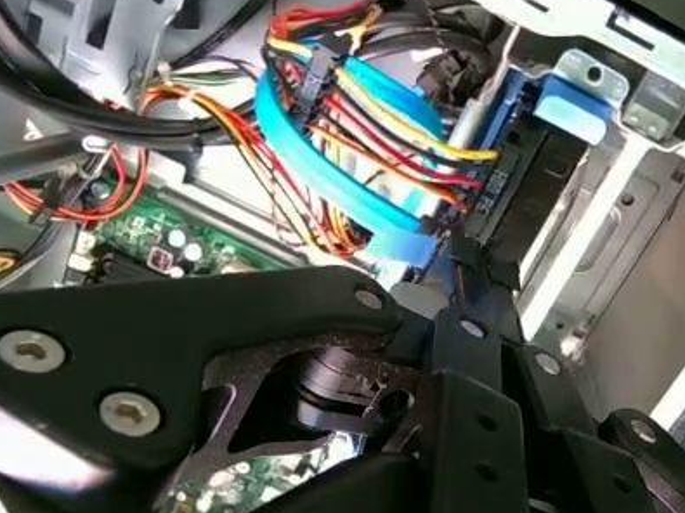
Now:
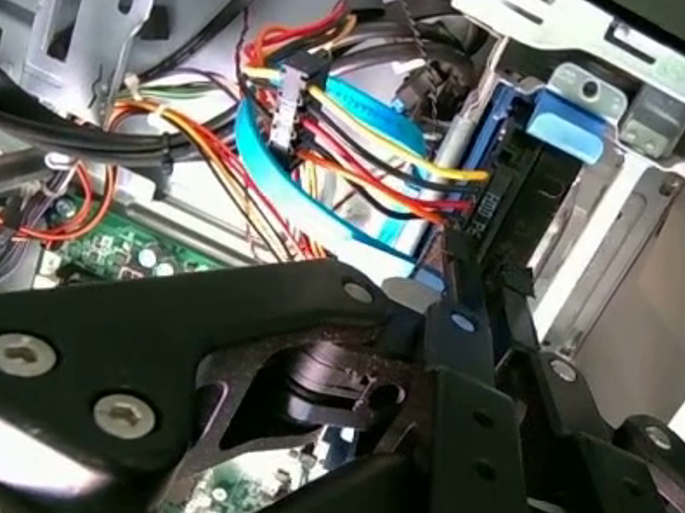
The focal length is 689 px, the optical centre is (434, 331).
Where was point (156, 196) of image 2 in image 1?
[186, 180]
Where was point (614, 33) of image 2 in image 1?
[616, 21]
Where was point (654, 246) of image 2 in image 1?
[667, 228]
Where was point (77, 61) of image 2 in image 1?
[114, 49]
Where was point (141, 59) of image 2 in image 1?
[173, 47]
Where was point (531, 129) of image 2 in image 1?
[538, 111]
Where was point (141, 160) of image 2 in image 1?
[172, 143]
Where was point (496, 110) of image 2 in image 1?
[509, 94]
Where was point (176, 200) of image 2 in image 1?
[204, 183]
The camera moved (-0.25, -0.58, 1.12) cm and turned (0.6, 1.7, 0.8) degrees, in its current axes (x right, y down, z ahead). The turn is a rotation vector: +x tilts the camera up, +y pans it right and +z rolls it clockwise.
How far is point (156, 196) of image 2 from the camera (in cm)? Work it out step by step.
In image 1: (186, 180)
Lens distortion: small
With the camera's turn undone = (186, 180) rotated by (-0.6, -1.7, -0.8) degrees = (161, 190)
Shift in y = 190 - 196 = -6 px, too small to triangulate
Depth by eye: about 31.8 cm
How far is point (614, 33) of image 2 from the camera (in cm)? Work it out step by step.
In image 1: (616, 21)
Lens distortion: small
With the camera's turn undone = (616, 21) rotated by (-0.6, -1.7, -0.8) degrees = (589, 30)
Shift in x = 589 - 614 = -25 px
Pixels from centre = 589 - 434 = 155 px
Depth = (focal length * move right - pixels from centre * move ahead) / shift = (689 * (-0.25) - 155 * 1.12) / (-25) = (-172.25 - 173.6) / (-25) = -345.85 / (-25) = 13.8 cm
